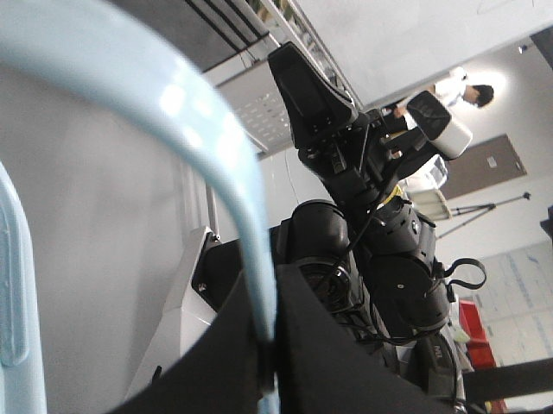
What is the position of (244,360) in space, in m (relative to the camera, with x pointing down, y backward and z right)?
(0.029, -0.072, -0.004)

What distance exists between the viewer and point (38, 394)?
0.775 feet

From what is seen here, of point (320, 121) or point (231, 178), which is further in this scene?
point (320, 121)

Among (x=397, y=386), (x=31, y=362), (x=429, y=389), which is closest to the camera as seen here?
(x=397, y=386)

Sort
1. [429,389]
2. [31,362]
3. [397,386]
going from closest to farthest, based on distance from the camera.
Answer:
1. [397,386]
2. [31,362]
3. [429,389]

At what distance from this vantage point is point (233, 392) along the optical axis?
0.062 metres

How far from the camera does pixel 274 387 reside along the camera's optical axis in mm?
101

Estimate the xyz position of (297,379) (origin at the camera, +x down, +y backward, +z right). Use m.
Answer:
(0.032, -0.071, 0.005)

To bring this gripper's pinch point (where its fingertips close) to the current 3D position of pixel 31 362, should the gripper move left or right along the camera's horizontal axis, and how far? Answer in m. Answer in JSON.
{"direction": "left", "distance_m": 0.132}

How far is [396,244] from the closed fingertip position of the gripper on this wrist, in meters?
0.310

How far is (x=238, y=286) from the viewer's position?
4.01 inches

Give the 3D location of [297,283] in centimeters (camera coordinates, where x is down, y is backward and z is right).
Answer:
(2.4, -10.4, 0.8)

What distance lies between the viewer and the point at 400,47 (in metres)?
1.370

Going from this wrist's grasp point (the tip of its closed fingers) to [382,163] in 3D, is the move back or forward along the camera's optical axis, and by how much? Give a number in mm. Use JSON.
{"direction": "forward", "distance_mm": 256}

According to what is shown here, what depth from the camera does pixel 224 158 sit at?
0.074 metres

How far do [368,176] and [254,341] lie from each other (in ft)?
1.012

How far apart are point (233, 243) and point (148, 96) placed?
39.7 centimetres

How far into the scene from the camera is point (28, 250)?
0.260 metres

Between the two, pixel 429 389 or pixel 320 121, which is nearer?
pixel 320 121

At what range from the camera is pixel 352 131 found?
35.6 centimetres

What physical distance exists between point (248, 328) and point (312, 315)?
0.56 inches

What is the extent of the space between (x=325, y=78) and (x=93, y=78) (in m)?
0.291

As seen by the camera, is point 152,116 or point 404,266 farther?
point 404,266

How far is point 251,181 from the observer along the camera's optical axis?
8.0cm

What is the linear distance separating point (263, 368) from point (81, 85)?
72 millimetres

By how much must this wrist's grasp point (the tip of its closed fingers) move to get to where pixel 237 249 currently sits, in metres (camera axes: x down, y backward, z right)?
(0.037, -0.332, -0.032)
